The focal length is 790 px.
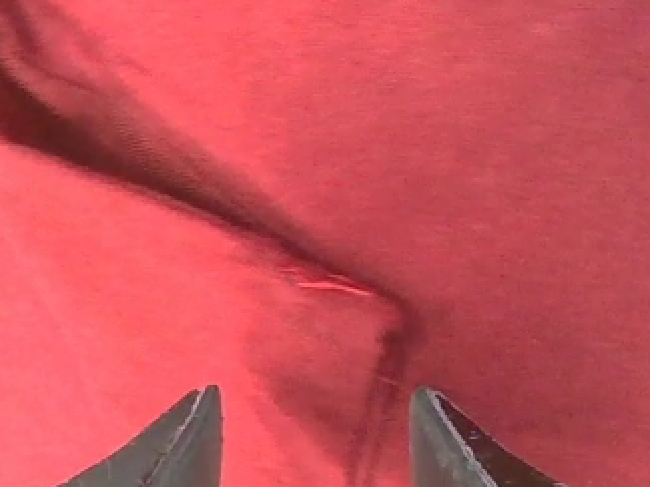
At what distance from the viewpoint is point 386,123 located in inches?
5.36

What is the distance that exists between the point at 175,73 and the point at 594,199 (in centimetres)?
7.7

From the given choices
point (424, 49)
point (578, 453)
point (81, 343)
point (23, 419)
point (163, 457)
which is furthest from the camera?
point (23, 419)

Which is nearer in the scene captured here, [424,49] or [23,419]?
[424,49]

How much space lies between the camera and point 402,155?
13.7 cm

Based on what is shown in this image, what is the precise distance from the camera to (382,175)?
140mm

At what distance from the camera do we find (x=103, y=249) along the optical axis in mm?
172

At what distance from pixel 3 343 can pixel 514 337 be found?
0.131m

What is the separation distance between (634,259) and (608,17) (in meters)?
0.039

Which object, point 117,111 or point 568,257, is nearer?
point 568,257

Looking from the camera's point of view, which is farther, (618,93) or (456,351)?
(456,351)

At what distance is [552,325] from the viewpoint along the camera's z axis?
14.0 centimetres

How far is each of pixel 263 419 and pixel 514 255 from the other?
0.236 feet

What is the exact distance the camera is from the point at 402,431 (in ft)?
0.533

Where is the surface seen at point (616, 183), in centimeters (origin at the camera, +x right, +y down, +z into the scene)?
(4.6, -0.9, 12.5)

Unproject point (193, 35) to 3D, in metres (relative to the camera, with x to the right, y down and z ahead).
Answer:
(-0.023, -0.037, 0.143)

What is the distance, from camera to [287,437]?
17.6 cm

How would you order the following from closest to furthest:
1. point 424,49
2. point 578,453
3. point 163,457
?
point 163,457 < point 424,49 < point 578,453

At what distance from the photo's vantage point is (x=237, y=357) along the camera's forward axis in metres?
0.171

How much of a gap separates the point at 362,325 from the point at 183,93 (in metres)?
0.056

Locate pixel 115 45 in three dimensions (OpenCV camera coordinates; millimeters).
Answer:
(-39, -37, 150)

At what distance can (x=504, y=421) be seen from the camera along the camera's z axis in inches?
5.97

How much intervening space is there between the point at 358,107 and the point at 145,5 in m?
0.043
